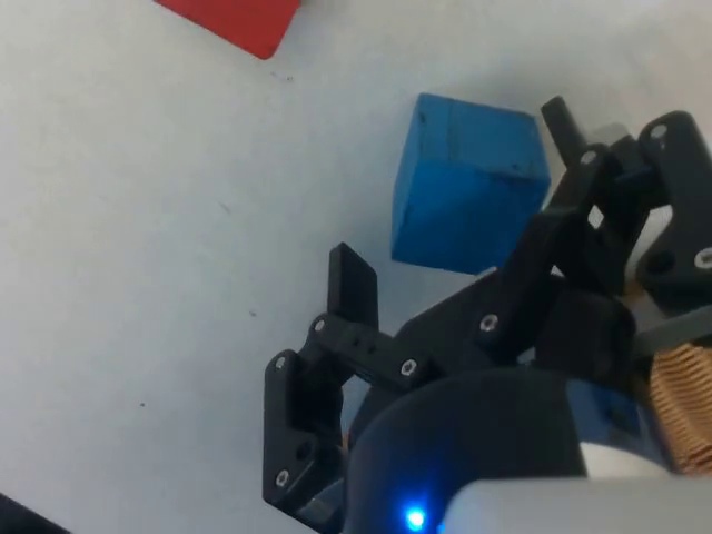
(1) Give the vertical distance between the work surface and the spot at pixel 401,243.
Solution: About 2 in.
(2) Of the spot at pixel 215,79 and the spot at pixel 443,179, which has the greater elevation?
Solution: The spot at pixel 443,179.
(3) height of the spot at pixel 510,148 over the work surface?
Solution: About 1 in.
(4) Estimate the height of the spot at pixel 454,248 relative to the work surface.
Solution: About 2 in.
